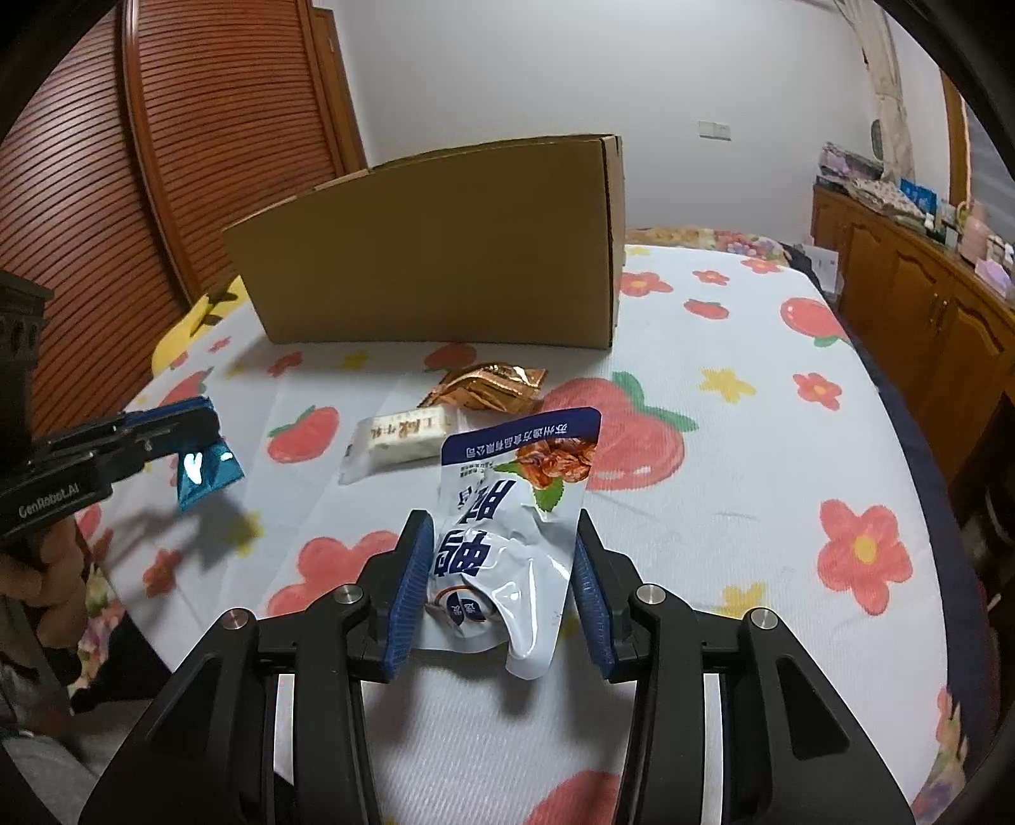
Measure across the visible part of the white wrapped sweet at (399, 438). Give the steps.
Physical span ~ 2.5 cm
Opposite edges: (394, 413), (406, 465)
Apparent span = sqrt((406 - 394)**2 + (465 - 413)**2) = 53 px
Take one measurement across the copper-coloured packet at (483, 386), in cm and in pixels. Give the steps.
Physical span ~ 2.3 cm
Opposite edges: (481, 410), (485, 364)
Apparent span = sqrt((485 - 481)**2 + (410 - 364)**2) = 46 px
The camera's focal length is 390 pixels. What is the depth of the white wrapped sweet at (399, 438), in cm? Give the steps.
Depth = focal length * physical span / apparent span = 390 * 2.5 / 53 = 18.4 cm
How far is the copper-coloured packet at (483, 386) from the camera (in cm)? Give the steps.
Depth = focal length * physical span / apparent span = 390 * 2.3 / 46 = 19.5 cm
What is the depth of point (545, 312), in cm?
21.9
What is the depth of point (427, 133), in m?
1.742
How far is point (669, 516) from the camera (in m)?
0.136
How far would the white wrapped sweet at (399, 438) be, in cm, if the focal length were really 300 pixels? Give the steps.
Depth = focal length * physical span / apparent span = 300 * 2.5 / 53 = 14.2 cm
